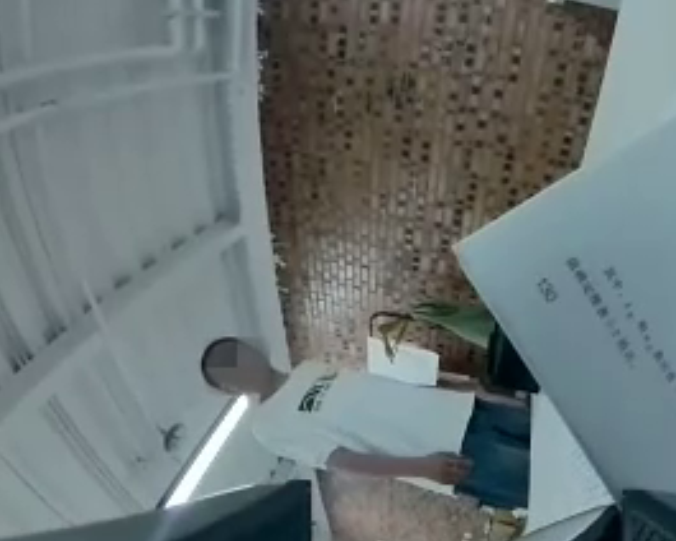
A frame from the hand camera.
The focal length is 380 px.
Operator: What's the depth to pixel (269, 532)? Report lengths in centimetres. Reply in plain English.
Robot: From the lens, pixel (269, 532) is about 6.7 centimetres away.
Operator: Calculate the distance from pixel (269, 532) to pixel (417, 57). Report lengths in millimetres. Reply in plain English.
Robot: Going straight from pixel (269, 532) to pixel (417, 57) covers 2235 millimetres.
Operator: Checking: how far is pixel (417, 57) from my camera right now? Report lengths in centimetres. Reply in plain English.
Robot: The z-distance from the camera to pixel (417, 57) is 191.8 centimetres.
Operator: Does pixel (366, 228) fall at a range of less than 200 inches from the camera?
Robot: Yes
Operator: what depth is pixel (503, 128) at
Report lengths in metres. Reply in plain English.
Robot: Seen from the camera, pixel (503, 128) lies at a depth of 1.884 metres.
